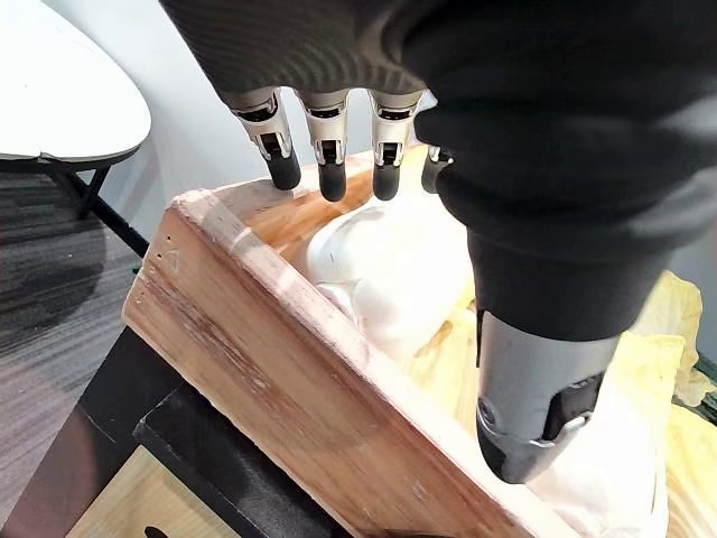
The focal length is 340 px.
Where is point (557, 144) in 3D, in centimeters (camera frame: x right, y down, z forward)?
(2.5, -1.8, 4.4)

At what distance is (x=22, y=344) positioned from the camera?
68.8cm

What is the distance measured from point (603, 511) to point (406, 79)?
15.5 centimetres

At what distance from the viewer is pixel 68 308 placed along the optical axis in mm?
790

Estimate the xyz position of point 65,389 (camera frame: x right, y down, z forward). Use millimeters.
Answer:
(-620, 224, 691)

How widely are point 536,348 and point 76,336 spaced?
0.99 meters

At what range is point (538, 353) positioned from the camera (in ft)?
0.21

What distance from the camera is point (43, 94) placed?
604 millimetres

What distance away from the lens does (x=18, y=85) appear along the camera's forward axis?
575mm

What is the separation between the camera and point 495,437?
0.258ft

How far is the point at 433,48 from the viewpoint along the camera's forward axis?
0.05 metres

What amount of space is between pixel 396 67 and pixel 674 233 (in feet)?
0.19

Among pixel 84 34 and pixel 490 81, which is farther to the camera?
pixel 84 34

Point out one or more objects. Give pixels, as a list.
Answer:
- cabbage (392,270)

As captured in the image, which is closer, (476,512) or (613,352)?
(613,352)

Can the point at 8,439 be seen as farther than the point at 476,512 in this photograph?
Yes

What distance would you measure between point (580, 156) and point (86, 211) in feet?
4.08

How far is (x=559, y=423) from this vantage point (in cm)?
7.1
